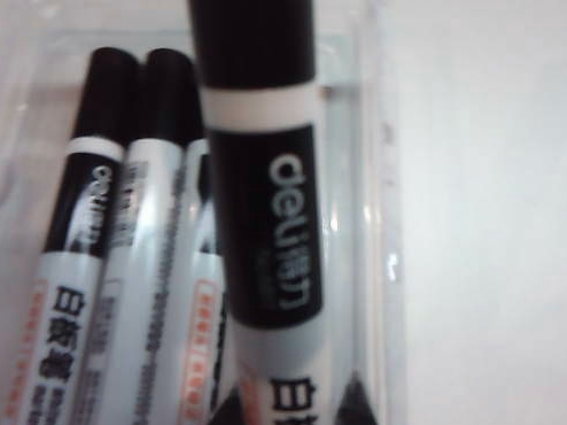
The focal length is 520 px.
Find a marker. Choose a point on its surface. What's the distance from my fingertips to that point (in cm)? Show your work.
Where the fingertips would meet: at (299, 394), depth ≈ 9.5 cm
Marker: at (40, 401), depth ≈ 11.4 cm
Ahead = object depth - fingertip depth = 11.4 - 9.5 = 1.9 cm
Right of the fingertips ≈ -5.8 cm
Down from the fingertips ≈ 0.9 cm
Total distance = √(ahead² + right² + down²) = √(1.9² + (-5.8)² + 0.9²) = 6.2 cm
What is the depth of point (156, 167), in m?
0.138
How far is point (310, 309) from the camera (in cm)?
7.4
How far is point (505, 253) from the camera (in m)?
0.150
